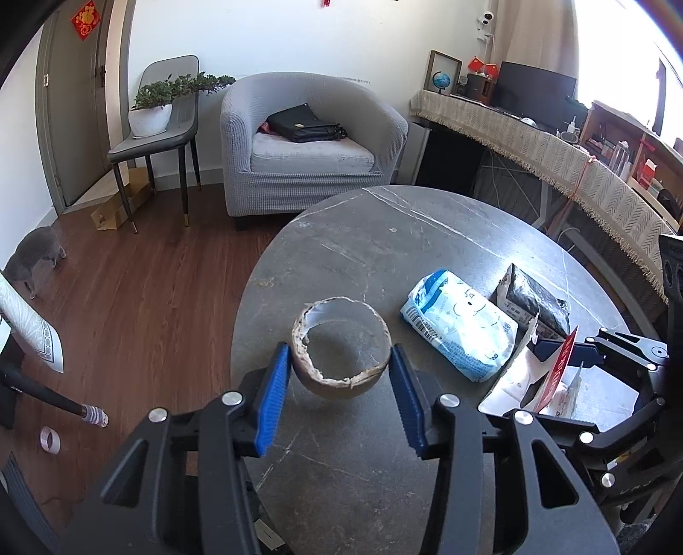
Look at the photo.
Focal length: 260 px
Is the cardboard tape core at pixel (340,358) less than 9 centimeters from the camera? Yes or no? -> No
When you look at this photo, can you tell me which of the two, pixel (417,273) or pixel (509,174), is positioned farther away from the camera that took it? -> pixel (509,174)
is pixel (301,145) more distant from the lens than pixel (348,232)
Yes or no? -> Yes
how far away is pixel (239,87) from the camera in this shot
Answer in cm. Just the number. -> 79.6
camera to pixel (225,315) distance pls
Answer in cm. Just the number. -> 74.9
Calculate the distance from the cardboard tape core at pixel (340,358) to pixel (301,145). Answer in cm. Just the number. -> 96.6
